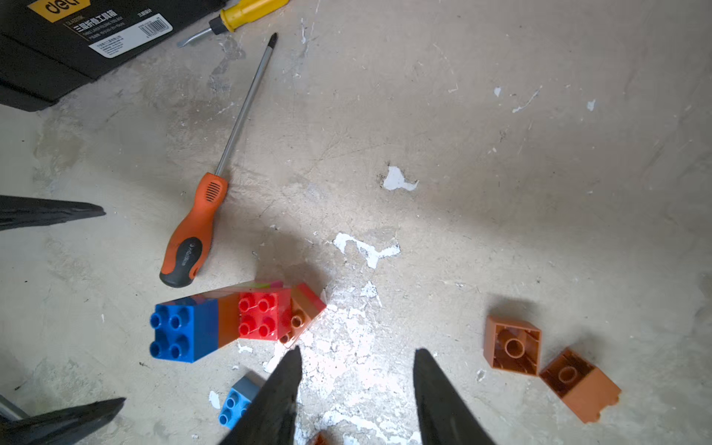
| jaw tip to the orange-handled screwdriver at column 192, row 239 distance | 8.3in |
